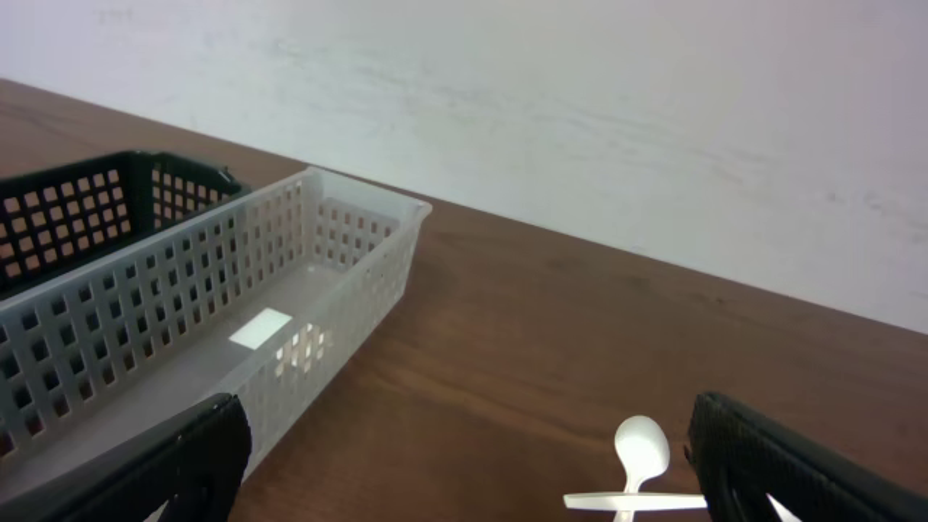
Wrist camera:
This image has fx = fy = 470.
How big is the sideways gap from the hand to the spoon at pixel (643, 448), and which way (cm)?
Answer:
Right: 12.6 cm.
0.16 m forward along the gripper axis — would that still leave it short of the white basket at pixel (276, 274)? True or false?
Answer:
True.
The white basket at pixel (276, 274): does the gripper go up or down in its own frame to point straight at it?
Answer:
Down.
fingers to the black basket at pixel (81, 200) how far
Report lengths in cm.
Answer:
Approximately 39.9 cm.
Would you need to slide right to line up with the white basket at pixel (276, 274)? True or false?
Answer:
False.
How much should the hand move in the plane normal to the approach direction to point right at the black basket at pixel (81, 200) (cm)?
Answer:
Left: 29.2 cm, down: 3.7 cm.
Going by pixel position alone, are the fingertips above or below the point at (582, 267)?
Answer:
Below.
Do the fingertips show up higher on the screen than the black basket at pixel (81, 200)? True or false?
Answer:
False.
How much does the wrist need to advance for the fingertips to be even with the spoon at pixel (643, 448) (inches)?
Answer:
Approximately 6.7 in.
